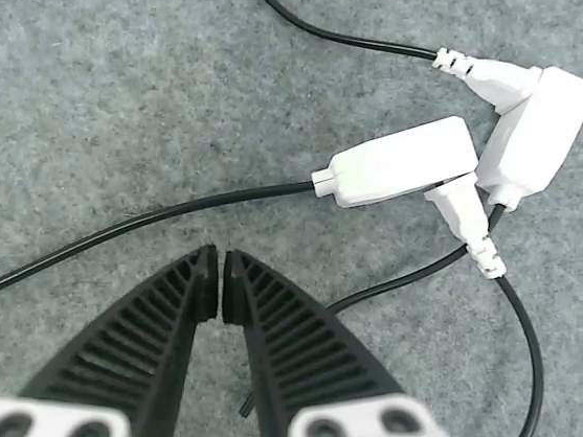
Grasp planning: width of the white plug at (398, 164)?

1.9 cm

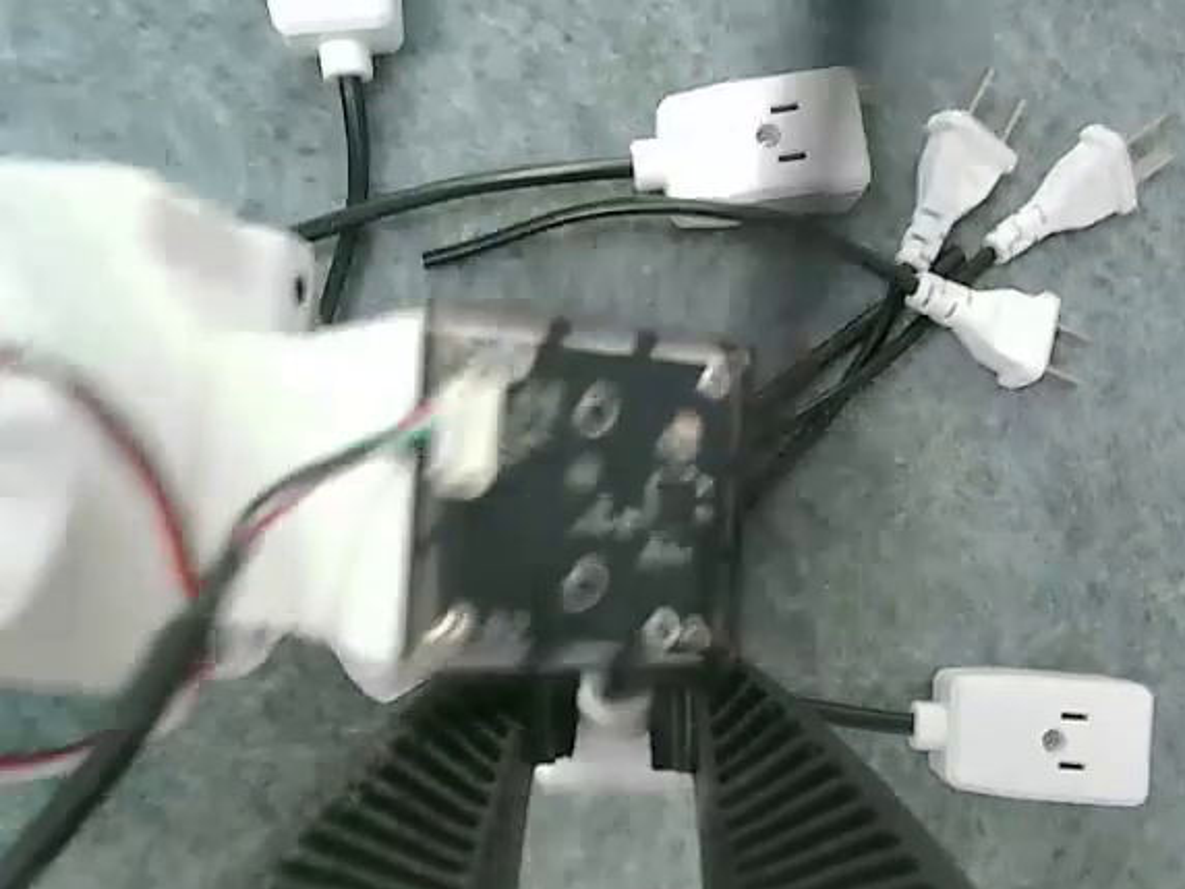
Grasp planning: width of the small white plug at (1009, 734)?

3.1 cm

